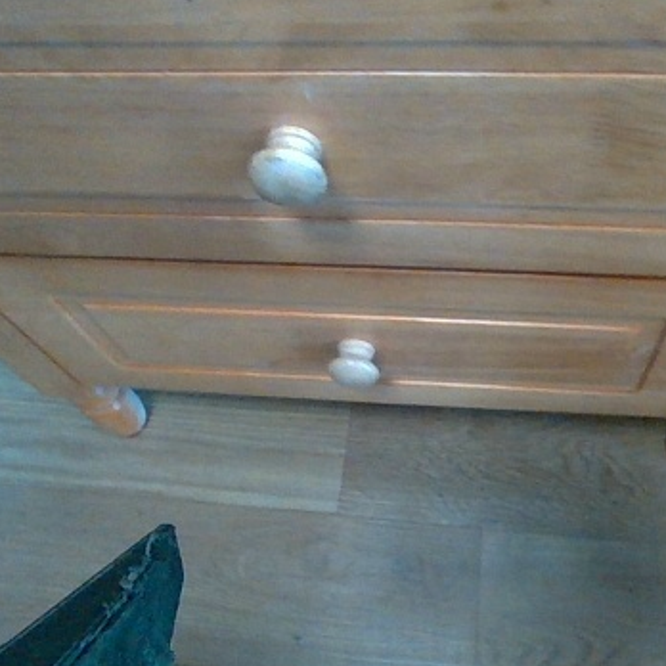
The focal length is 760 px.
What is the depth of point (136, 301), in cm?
37.0
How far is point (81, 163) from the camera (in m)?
0.28
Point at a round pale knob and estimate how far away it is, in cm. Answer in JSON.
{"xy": [288, 175], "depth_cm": 25.3}
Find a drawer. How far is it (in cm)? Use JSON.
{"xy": [598, 345], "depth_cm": 37.3}
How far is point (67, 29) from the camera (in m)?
0.22
